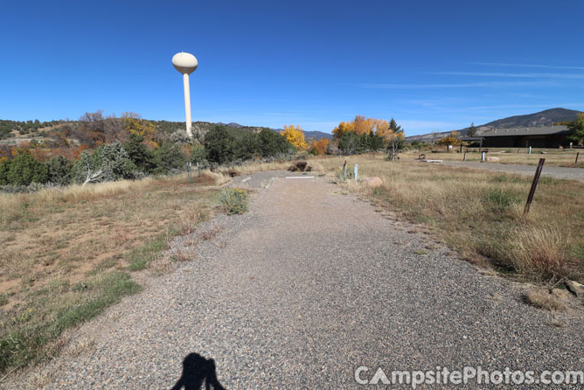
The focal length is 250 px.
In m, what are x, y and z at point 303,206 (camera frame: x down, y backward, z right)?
(0.48, -10.09, 0.47)

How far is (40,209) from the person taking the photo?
957cm

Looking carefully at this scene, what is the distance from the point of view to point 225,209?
945cm

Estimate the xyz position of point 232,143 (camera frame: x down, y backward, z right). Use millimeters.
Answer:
(-5195, -25916, -6111)

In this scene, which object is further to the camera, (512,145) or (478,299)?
(512,145)

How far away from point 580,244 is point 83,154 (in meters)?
22.7

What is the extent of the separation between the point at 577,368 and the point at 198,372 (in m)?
3.44

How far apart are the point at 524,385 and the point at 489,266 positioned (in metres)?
2.81

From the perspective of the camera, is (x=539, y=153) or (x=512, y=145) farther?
(x=512, y=145)

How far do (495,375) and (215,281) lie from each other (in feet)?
12.1

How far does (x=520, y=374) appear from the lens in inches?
88.9

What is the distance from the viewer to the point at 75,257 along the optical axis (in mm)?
5216

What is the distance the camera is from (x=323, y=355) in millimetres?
2532

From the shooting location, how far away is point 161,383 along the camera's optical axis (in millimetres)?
2237

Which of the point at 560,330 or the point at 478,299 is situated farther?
the point at 478,299

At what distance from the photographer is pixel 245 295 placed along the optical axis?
3.77m

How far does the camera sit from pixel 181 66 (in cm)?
4912

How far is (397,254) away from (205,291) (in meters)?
3.80

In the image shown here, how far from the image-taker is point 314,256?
5219mm

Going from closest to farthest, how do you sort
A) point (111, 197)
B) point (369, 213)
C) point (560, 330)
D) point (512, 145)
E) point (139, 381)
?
point (139, 381)
point (560, 330)
point (369, 213)
point (111, 197)
point (512, 145)

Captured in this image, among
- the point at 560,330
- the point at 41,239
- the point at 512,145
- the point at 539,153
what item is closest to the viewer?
the point at 560,330

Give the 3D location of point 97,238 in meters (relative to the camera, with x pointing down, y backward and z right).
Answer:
(1.12, -6.46, -5.00)

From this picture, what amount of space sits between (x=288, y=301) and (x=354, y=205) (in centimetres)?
725
